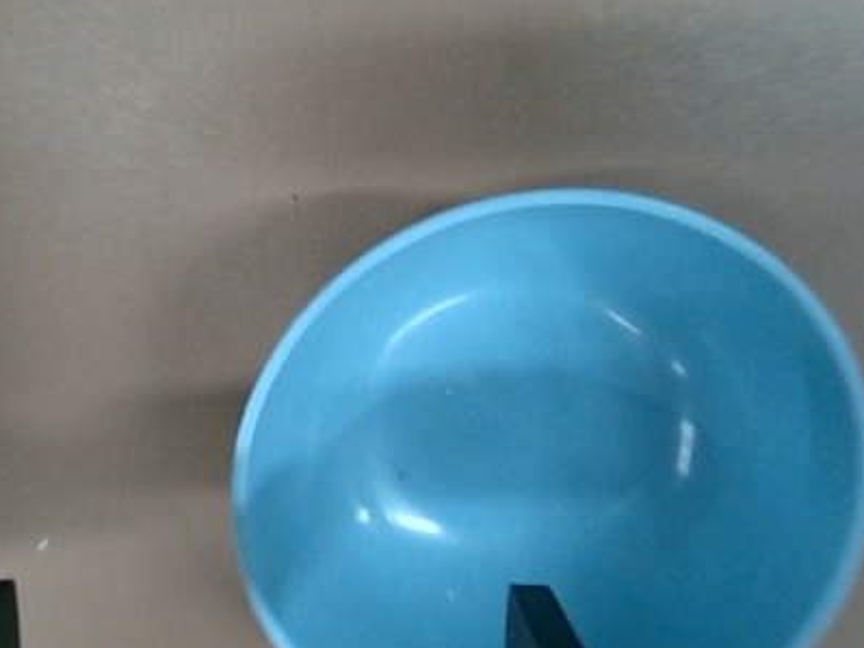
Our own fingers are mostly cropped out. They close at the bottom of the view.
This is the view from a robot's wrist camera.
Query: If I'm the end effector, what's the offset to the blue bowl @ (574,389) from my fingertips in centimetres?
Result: Should be 7.8 centimeters to the right, 3.9 centimeters up and 5.6 centimeters forward.
